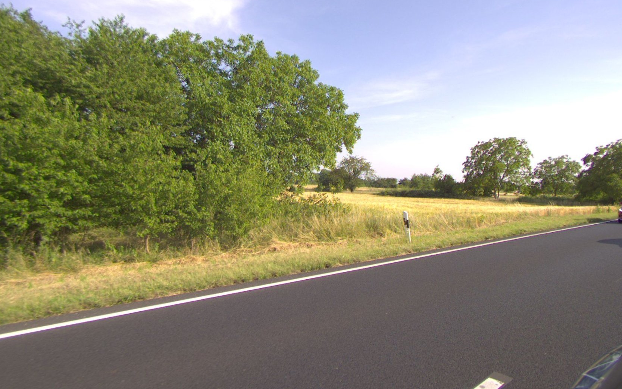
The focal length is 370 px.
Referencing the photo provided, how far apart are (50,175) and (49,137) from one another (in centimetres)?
93

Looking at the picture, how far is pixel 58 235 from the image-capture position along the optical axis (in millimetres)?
9931

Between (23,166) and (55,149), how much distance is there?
865 millimetres

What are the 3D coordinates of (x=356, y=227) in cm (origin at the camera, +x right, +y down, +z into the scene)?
(172, 121, 1408)

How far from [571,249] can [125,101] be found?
16.6 metres

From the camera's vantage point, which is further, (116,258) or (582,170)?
(582,170)

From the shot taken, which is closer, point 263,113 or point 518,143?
point 263,113

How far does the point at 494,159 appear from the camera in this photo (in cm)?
6171

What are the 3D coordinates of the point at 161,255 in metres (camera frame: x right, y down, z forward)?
(-3.93, 1.55, 9.59)

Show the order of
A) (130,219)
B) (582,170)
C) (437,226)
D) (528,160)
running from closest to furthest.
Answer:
(130,219) < (437,226) < (528,160) < (582,170)

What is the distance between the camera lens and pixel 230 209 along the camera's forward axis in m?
12.4

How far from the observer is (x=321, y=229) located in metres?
13.2

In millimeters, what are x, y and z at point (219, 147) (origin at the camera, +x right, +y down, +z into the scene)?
(-4681, -2309, 18626)

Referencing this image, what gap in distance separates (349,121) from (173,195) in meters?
18.3

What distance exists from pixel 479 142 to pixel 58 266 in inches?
2682

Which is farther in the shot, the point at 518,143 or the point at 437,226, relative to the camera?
the point at 518,143

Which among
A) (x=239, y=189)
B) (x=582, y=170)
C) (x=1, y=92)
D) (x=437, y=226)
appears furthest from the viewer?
(x=582, y=170)

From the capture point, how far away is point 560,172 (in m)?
64.5

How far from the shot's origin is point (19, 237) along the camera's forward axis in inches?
361

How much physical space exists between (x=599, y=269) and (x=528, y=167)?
61.4 m

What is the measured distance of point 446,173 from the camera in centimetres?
7072

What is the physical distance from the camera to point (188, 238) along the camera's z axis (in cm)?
1071

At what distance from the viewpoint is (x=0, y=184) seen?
9106 mm
